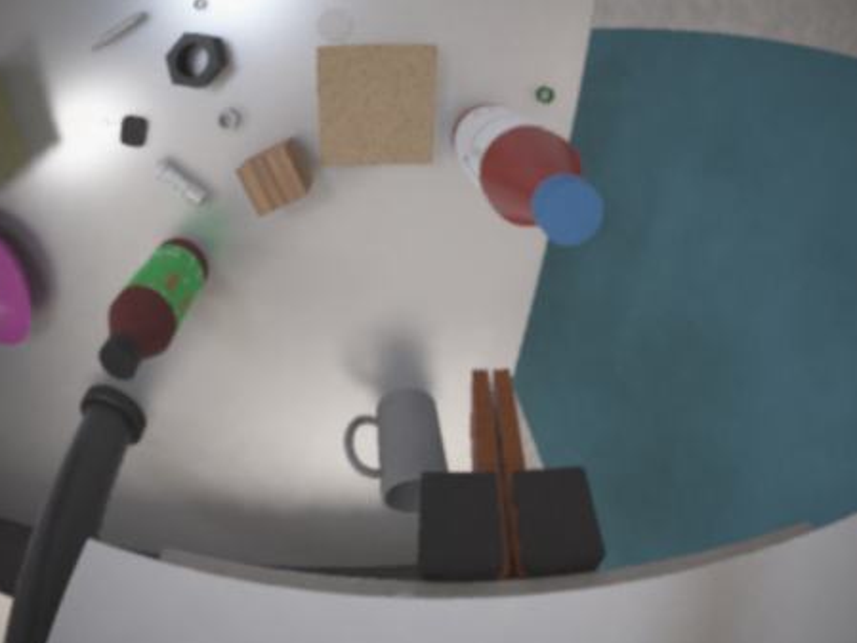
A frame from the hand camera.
Prompt: Compute the depth of the nut near (x=220, y=119) in camera coordinates.
Response: Approx. 259 mm.

Prompt: Are my finger tips less than 540 mm off from the box near (x=376, y=103)? Answer yes or no.
Response: Yes.

Prompt: which closer to fingertip, the bottle near (x=527, y=172) or the nut near (x=182, y=54)
Response: The bottle.

Prompt: Distance the end effector must still advance to come level with the battery near (x=178, y=184)?
Response: Approx. 204 mm.

Prompt: Whether the mug near (x=401, y=447) is to the gripper's right. Answer yes or no.
Response: No.

Prompt: Could you tell me how far to the left or right the battery near (x=178, y=184) is from the fingers?
Response: Left by 217 mm.

Prompt: How much more forward travel do the fingers need to be level with the mug near (x=401, y=447)?
Response: Approx. 170 mm.

Prompt: Which way, and how far, should the hand shift sideways to be centered on the nut near (x=220, y=119)?
Response: Left by 177 mm.

